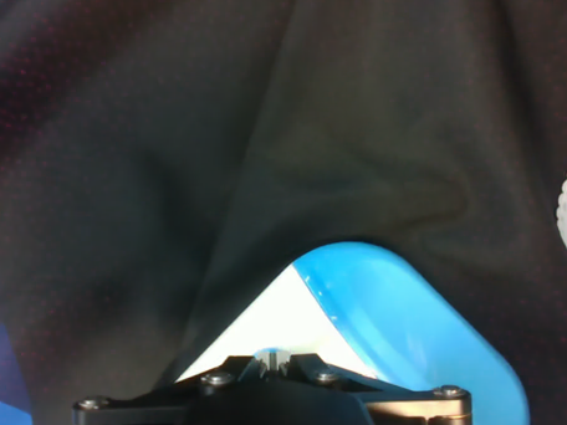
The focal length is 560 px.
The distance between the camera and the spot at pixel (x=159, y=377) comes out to 286 mm.
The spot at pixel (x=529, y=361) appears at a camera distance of 297 mm.
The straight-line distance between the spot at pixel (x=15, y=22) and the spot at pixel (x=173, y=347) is 180 mm.
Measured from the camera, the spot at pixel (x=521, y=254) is 295 mm away.
